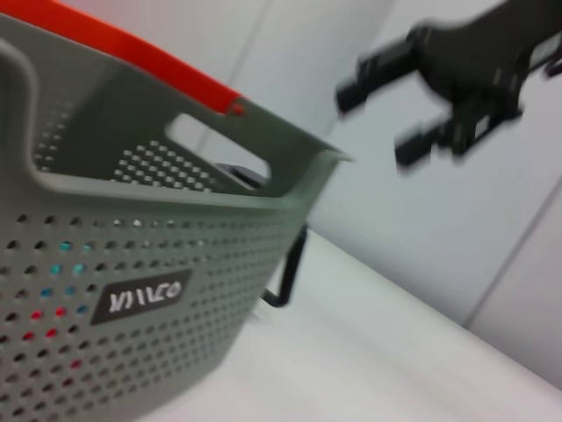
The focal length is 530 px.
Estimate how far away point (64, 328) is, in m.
0.221
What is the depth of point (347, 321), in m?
0.656
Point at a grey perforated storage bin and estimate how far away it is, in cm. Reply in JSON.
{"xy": [135, 274], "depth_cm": 23.8}
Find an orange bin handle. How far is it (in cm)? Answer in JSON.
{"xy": [49, 15], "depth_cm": 40.9}
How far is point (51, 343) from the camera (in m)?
0.220
